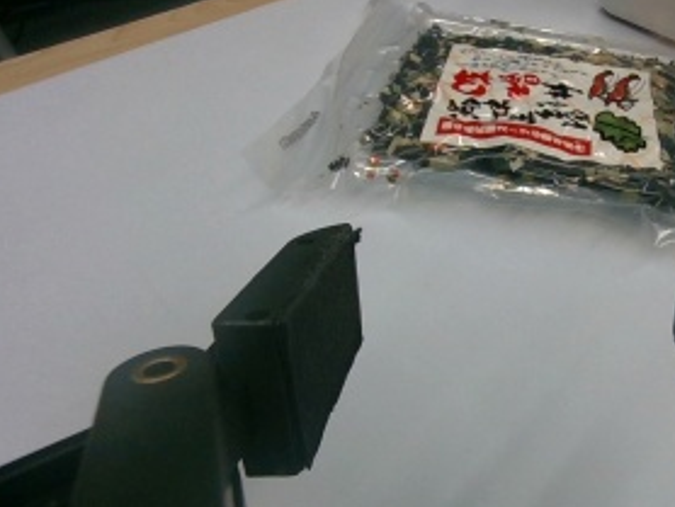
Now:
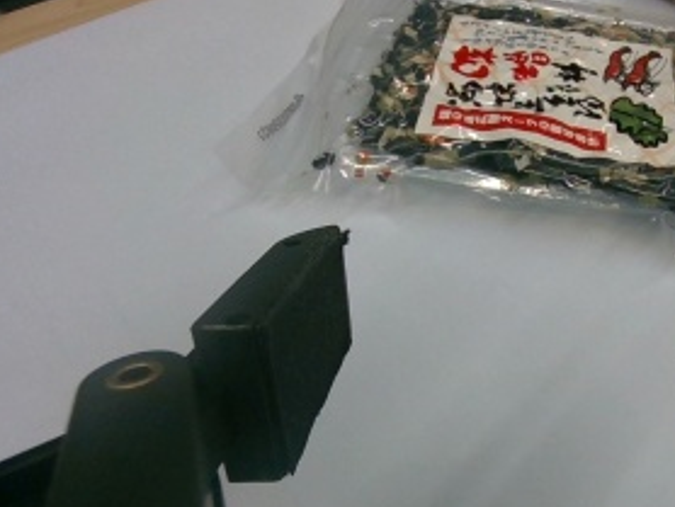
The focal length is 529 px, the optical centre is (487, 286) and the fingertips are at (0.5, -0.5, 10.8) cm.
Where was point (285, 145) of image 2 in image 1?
[303, 152]
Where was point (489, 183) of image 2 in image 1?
[487, 182]
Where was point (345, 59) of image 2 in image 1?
[357, 81]
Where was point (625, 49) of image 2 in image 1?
[607, 72]
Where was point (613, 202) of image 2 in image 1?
[598, 198]
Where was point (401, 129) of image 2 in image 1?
[408, 138]
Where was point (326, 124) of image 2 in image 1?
[341, 134]
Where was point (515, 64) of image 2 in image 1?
[510, 84]
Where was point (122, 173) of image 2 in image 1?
[156, 175]
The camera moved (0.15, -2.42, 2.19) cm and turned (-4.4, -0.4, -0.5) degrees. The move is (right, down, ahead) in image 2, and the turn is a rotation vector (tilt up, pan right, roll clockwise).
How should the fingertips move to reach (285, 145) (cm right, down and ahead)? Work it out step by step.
In image 1: (303, 152)
Lens distortion: small
Without the rotation = (303, 152) rotated by (4.4, 0.4, 0.5) degrees = (304, 107)
Disparity in y = 107 - 145 = -38 px
Pixels from centre = 107 - 286 = -179 px
Depth = (focal length * move down - pixels from centre * move ahead) / disparity = (529 * (-2.42) - (-179) * 2.19) / (-38) = (-1280.18 - (-392.01)) / (-38) = -888.17 / (-38) = 23.4 cm
Right of the camera = (x - centre x) * depth / focal length = (285 - 487) * 23.4 / 529 = -8.9 cm
Down from the camera = (y - centre y) * depth / focal length = (145 - 286) * 23.4 / 529 = -6.2 cm
Offset = (right, down, depth) - fingertips = (-8.9, -6.2, 23.4) - (0.5, -0.5, 10.8) = (-9.4, -5.7, 12.6) cm
Is that point where the fingertips would close? no
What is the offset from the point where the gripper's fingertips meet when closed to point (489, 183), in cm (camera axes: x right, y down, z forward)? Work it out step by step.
In image 1: (487, 182)
Lens distortion: small
Without the rotation = (487, 182) rotated by (4.4, 0.4, 0.5) degrees = (492, 139)
Disparity in y = 139 - 183 = -44 px
Pixels from centre = 139 - 286 = -147 px
Depth = (focal length * move down - pixels from centre * move ahead) / disparity = (529 * (-2.42) - (-147) * 2.19) / (-44) = (-1280.18 - (-321.93)) / (-44) = -958.25 / (-44) = 21.8 cm
Right of the camera = (x - centre x) * depth / focal length = (489 - 487) * 21.8 / 529 = 0.1 cm
Down from the camera = (y - centre y) * depth / focal length = (183 - 286) * 21.8 / 529 = -4.2 cm
Offset = (right, down, depth) - fingertips = (0.1, -4.2, 21.8) - (0.5, -0.5, 10.8) = (-0.4, -3.7, 11.0) cm
Is that point where the fingertips would close? no
